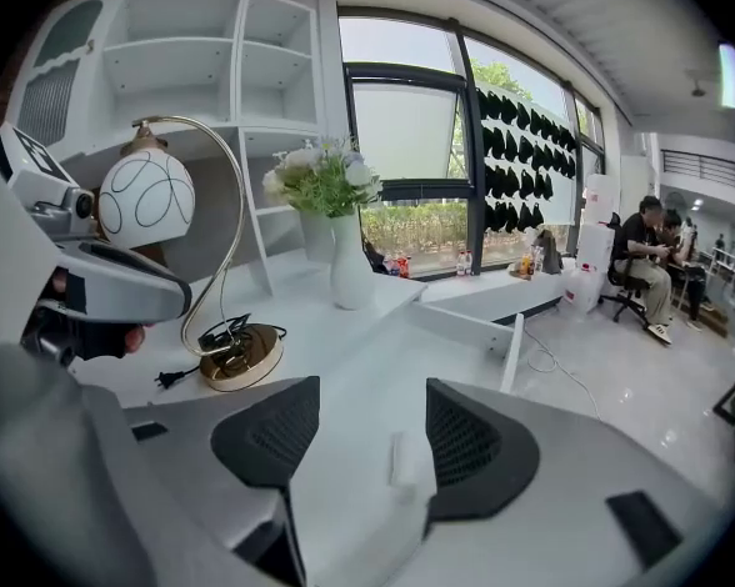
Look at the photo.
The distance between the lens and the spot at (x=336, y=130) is 682 millimeters.
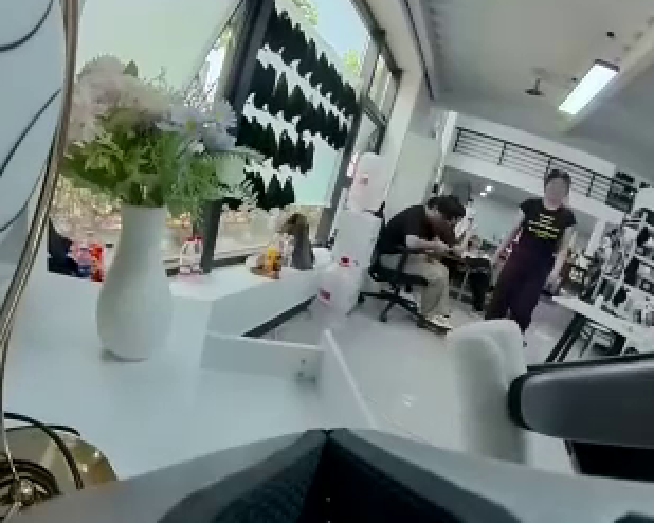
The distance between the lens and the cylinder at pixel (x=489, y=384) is 120 millimeters.
